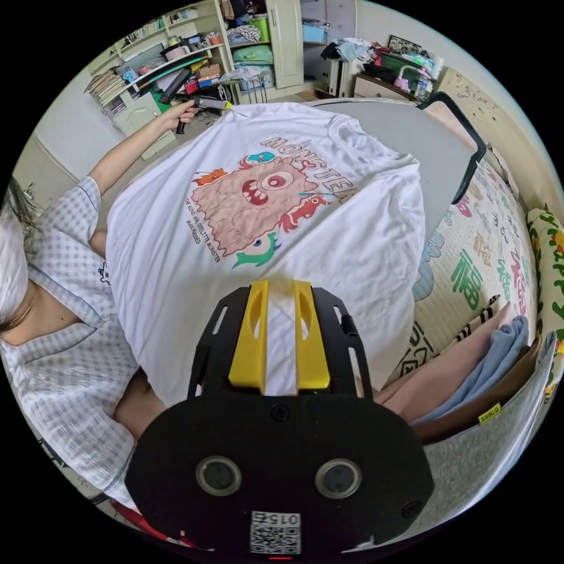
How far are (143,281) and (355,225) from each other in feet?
1.072

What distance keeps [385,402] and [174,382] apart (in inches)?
10.55

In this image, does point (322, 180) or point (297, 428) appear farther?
point (322, 180)

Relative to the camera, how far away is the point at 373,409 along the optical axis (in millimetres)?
43

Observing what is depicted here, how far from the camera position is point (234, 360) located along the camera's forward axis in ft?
0.216

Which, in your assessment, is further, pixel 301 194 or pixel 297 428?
pixel 301 194

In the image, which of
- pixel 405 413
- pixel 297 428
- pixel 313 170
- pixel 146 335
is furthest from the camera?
pixel 313 170

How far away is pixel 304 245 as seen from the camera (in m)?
0.204

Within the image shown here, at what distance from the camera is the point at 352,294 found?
18.6cm

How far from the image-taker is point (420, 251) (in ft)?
0.628

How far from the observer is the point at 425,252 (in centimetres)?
19.1

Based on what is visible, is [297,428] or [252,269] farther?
[252,269]

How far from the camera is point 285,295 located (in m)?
0.191

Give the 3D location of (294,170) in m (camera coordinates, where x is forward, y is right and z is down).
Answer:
(0.236, 0.017, -0.193)

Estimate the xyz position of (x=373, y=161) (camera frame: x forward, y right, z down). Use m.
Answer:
(0.235, 0.172, -0.237)

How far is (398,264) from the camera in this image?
0.623ft

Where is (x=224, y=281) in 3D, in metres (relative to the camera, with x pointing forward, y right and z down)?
(0.200, -0.075, -0.006)

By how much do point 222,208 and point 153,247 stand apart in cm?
13.1

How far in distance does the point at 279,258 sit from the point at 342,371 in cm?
16.0

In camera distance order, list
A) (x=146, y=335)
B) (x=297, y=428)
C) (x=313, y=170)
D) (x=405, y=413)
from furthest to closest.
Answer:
(x=313, y=170), (x=146, y=335), (x=405, y=413), (x=297, y=428)

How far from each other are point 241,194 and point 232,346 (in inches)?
9.35

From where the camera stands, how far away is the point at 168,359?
0.583ft

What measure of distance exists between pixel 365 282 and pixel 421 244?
123 millimetres
